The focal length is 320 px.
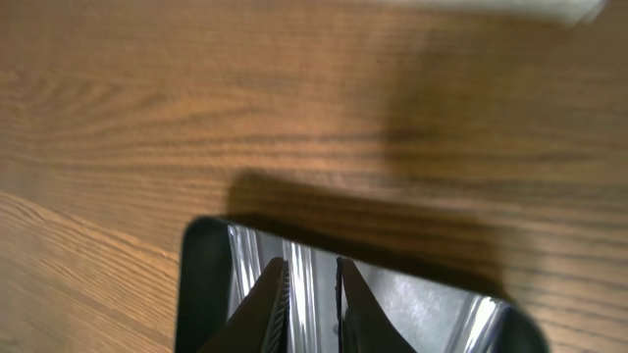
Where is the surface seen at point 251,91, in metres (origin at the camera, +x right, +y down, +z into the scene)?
(-0.042, -0.059, 0.214)

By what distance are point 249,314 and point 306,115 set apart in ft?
0.48

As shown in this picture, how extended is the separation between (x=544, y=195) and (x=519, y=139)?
3.0cm

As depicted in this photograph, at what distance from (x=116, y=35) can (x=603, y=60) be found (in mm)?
320

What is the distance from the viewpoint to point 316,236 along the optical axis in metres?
0.20

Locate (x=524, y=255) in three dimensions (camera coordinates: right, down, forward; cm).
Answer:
(10.6, 3.8, 16.0)

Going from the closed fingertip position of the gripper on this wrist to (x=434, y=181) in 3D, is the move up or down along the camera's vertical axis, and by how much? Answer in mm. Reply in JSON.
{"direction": "up", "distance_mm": 28}

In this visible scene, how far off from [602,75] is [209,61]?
22.3 cm

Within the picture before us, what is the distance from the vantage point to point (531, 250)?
159 mm

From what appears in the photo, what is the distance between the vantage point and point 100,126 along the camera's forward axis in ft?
0.89

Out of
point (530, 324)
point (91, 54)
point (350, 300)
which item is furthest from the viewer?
point (91, 54)

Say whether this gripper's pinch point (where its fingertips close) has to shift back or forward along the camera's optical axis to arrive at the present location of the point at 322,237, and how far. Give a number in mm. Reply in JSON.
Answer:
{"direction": "forward", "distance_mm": 102}

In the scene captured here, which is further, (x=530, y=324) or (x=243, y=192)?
(x=243, y=192)

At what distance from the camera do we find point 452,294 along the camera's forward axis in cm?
17.1

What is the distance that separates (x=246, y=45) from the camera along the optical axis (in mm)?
212

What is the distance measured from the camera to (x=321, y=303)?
0.667 feet

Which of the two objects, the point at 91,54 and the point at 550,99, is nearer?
the point at 550,99

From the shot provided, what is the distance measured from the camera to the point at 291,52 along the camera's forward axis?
7.90 inches

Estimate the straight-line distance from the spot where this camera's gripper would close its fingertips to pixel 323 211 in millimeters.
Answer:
101

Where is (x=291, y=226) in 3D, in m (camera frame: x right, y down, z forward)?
(-0.014, 0.030, 0.207)

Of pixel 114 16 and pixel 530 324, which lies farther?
pixel 114 16

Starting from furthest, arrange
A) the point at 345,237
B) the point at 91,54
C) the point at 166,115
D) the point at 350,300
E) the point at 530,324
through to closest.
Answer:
1. the point at 91,54
2. the point at 166,115
3. the point at 345,237
4. the point at 530,324
5. the point at 350,300

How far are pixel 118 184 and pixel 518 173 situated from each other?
0.29 metres

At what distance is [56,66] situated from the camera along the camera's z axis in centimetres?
28.9

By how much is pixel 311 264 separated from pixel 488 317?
101 millimetres

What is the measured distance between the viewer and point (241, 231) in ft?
0.71

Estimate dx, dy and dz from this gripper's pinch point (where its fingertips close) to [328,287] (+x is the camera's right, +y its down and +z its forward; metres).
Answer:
(0.008, 0.039, 0.103)
